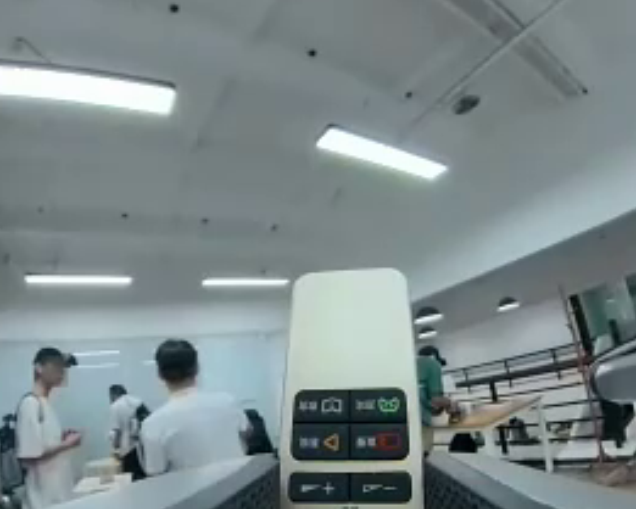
What's the camera depth reading for the spot at (x=98, y=23)?
Answer:
2.10 m
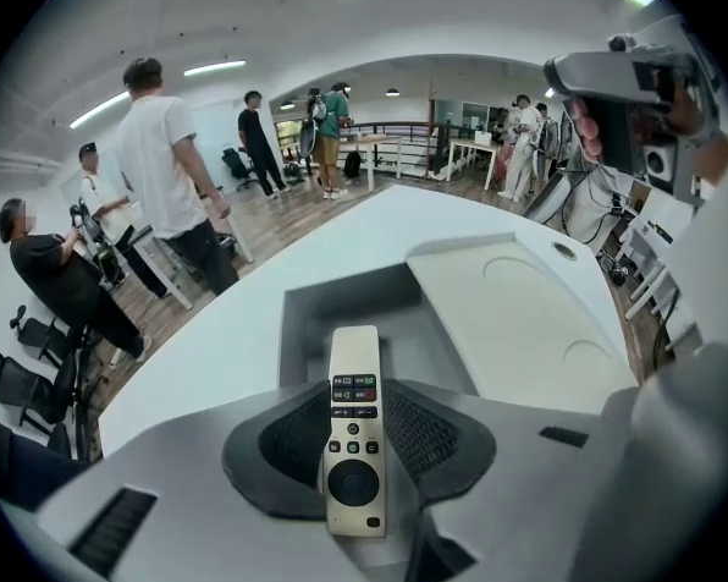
What's the camera depth reading for the spot at (x=229, y=191)?
Answer:
3.81 m
